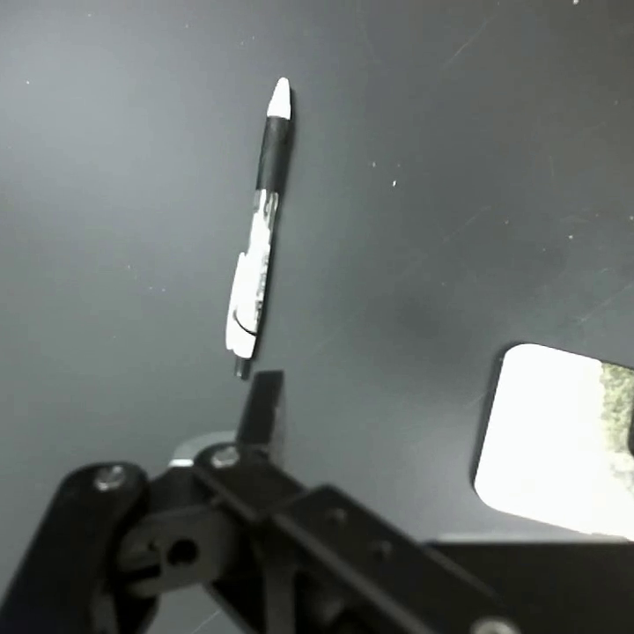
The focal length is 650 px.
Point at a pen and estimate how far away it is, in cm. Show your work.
Location: (250, 280)
Endpoints: (235, 370), (284, 79)
Apparent size = √((284 − 235)² + (370 − 79)²) = 295 px
Actual size ≈ 14.0 cm
Depth = focal length × actual size ÷ apparent size = 650 × 14.0 ÷ 295 = 30.8 cm
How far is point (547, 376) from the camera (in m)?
0.291
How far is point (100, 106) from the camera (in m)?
0.311
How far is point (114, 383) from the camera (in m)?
0.304
